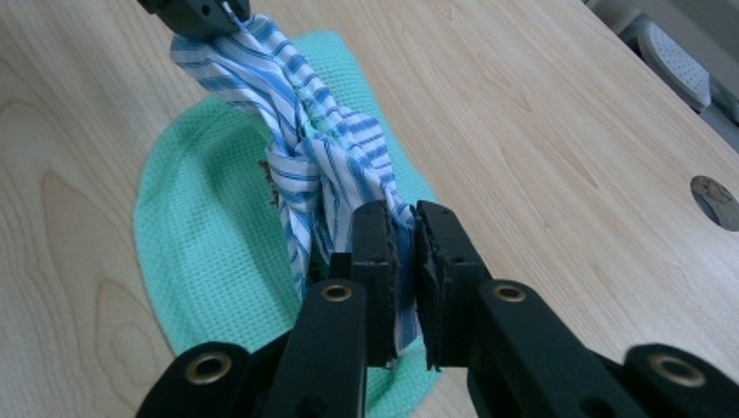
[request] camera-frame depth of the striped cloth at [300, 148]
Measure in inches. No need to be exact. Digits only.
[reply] 4
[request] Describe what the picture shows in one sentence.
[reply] Black gripper jaws hold a twisted blue and white striped cloth above a teal, textured fabric item on a light wood-grain table.
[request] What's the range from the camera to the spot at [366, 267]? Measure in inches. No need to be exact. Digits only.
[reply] 3
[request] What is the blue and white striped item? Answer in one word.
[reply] Cloth
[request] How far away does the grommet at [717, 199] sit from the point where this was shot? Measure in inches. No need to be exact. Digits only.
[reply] 12
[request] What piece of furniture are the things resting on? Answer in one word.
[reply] Table
